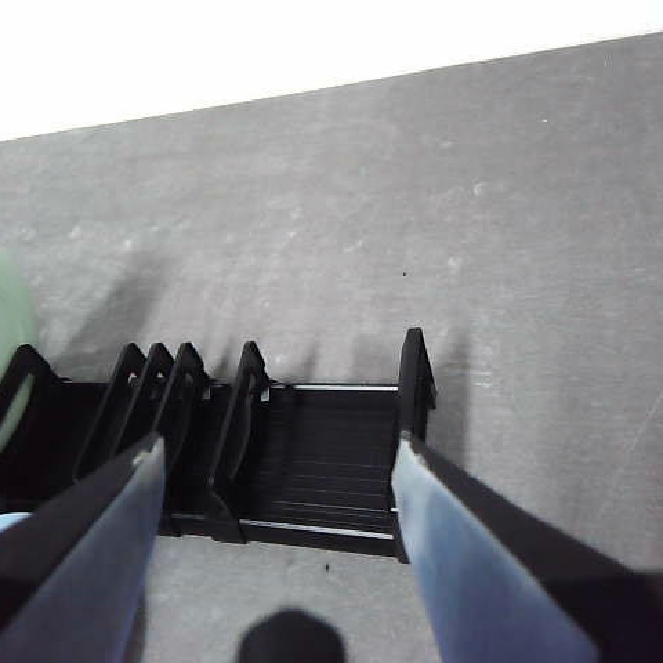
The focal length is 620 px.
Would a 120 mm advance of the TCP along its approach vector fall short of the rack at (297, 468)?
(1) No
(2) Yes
2
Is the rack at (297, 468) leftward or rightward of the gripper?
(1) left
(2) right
2
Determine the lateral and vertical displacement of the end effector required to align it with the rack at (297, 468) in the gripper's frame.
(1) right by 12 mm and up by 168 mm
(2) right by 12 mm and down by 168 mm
2
